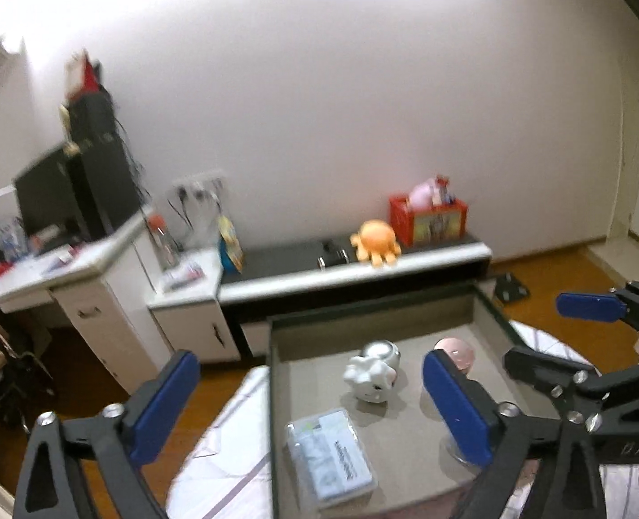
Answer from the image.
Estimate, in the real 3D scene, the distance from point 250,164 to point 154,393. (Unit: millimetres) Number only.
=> 1142
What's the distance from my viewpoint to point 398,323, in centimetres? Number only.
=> 33.3
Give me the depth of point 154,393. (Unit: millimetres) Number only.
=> 71
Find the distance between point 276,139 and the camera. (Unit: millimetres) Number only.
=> 1063
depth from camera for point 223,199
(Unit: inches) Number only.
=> 45.2
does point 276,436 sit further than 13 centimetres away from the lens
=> Yes
